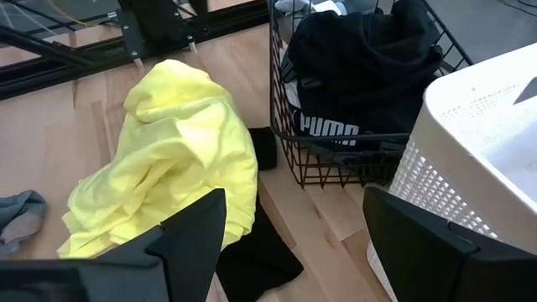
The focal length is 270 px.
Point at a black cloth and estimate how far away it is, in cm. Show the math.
Pixel: (372, 58)
Edge pixels: (297, 82), (440, 60)
Size in the image = sqrt((440 - 297)^2 + (82 - 60)^2) = 145 px
Real size: about 15.6 cm
Depth = focal length * real size / size in the image = 270 * 15.6 / 145 = 29.0 cm
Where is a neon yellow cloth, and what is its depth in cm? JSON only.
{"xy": [185, 155], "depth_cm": 27.0}
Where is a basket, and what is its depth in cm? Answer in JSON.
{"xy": [321, 166], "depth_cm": 34.2}
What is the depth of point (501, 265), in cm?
5.0
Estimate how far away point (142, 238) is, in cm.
6.5
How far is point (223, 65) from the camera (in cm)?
51.1
